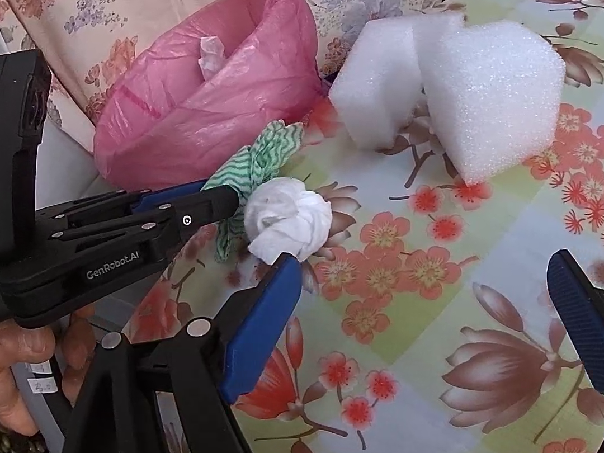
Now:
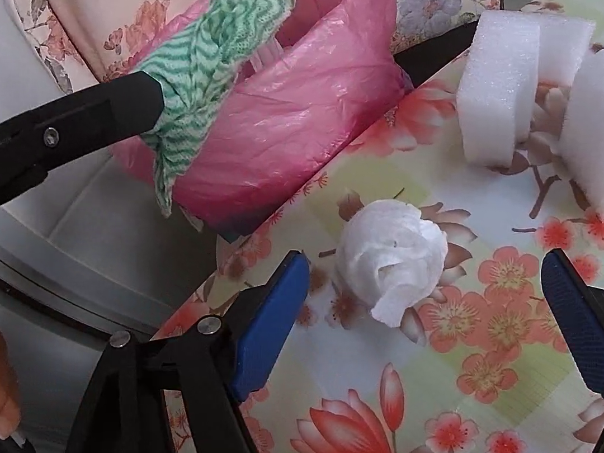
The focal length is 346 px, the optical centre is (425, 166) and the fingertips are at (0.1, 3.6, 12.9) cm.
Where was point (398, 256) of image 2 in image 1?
[273, 210]
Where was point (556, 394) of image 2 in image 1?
[424, 338]
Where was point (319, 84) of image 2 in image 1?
[242, 97]
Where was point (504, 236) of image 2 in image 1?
[382, 204]
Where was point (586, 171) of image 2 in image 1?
[447, 144]
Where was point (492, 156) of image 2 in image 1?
[374, 140]
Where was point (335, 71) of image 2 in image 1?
[254, 86]
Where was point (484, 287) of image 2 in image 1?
[364, 246]
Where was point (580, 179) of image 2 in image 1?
[447, 151]
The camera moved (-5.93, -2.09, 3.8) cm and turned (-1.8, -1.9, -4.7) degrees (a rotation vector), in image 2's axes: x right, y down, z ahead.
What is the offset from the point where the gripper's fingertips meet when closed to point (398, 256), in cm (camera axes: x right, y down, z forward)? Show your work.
Same point in image 1: (273, 210)
Lens distortion: too large to triangulate
Depth ≈ 12.1 cm
Right of the camera = (x − centre x) × depth ÷ focal length = (398 − 425) × 12.1 ÷ 346 = -0.9 cm
Down from the camera = (y − centre y) × depth ÷ focal length = (256 − 166) × 12.1 ÷ 346 = 3.1 cm
From the fingertips = (right, down, depth) − fingertips = (-0.9, 3.1, 12.1) − (0.1, 3.6, 12.9) = (-1.0, -0.5, -0.8) cm
Between the fingers? yes
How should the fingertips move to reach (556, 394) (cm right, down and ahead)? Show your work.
Same point in image 1: (424, 338)
Lens distortion: too large to triangulate
Depth ≈ 11.9 cm
Right of the camera ≈ 5.8 cm
Down from the camera ≈ 10.0 cm
From the fingertips = (right, down, depth) − fingertips = (5.8, 10.0, 11.9) − (0.1, 3.6, 12.9) = (5.7, 6.4, -1.0) cm
Between the fingers? no
